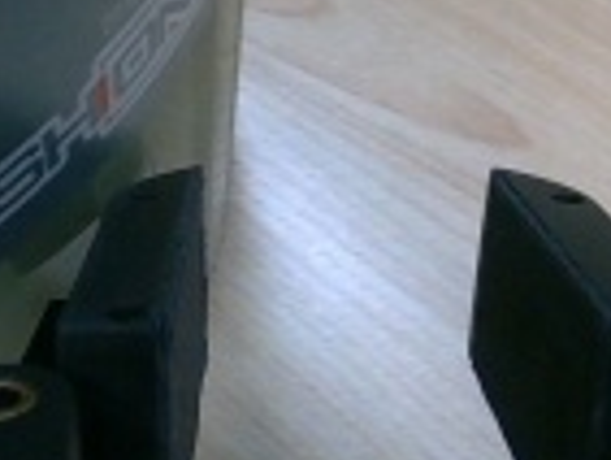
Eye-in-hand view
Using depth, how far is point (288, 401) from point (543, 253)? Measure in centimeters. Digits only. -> 7.8
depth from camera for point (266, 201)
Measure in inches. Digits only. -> 6.9
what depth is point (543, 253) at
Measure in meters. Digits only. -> 0.088
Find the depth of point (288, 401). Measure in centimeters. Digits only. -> 15.7
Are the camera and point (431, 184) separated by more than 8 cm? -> yes
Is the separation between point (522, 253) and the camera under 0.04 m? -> no
